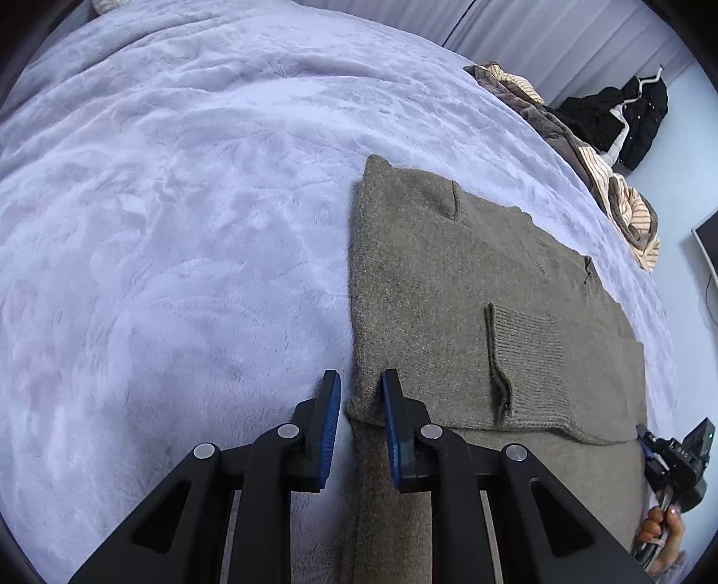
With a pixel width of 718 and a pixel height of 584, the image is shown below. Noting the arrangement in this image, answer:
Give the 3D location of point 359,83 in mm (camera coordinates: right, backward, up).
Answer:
(-2, -250, 265)

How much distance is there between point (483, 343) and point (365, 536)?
0.12 m

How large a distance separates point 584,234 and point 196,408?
0.47 meters

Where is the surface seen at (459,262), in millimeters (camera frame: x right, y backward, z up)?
(65, -174, 29)

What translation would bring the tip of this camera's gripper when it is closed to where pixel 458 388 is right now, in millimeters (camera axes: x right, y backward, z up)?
(51, -2, -8)

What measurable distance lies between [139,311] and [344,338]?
103mm

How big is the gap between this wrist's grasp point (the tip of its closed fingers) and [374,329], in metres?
0.02

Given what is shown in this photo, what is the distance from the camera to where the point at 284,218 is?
0.490 feet

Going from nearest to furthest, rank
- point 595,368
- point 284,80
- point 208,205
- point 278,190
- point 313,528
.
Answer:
point 313,528
point 208,205
point 278,190
point 595,368
point 284,80

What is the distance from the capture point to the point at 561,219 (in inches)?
11.38

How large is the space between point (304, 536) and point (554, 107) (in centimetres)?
216.8

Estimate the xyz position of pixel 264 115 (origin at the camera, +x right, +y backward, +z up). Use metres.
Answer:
(-0.079, -0.176, 0.156)

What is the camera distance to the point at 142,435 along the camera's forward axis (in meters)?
0.08

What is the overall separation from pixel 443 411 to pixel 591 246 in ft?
1.23

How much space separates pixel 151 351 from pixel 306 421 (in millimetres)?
77

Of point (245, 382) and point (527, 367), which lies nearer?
point (245, 382)

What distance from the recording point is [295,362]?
119mm

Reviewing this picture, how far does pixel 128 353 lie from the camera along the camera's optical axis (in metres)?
0.09

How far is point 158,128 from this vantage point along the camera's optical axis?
143 millimetres

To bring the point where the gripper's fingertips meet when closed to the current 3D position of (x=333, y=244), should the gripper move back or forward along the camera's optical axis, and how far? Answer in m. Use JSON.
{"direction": "forward", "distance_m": 0.024}

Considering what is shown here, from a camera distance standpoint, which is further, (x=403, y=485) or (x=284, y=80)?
(x=284, y=80)

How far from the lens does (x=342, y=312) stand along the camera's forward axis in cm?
13.8

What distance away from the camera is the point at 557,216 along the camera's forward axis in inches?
11.35

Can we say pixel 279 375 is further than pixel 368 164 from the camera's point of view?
No

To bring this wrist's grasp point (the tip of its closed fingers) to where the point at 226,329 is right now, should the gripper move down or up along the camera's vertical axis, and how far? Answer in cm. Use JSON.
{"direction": "up", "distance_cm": 2.4}

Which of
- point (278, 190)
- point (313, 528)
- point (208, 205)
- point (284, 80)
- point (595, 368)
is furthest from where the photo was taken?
point (284, 80)

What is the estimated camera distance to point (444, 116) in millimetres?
284
